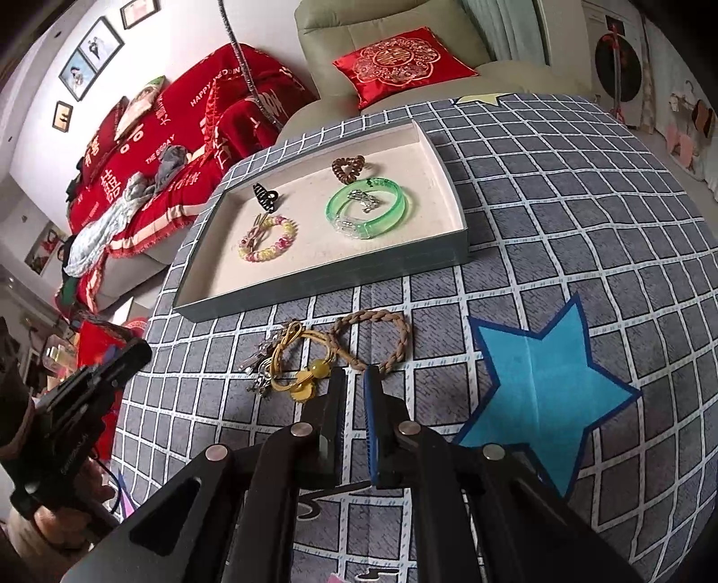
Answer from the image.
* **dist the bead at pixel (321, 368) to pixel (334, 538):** 12 cm
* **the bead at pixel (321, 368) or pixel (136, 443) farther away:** Pixel (136, 443)
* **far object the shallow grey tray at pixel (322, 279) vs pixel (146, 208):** Pixel (146, 208)
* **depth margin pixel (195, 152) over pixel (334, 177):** 93 cm
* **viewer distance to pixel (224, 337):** 25 cm
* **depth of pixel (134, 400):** 27 cm
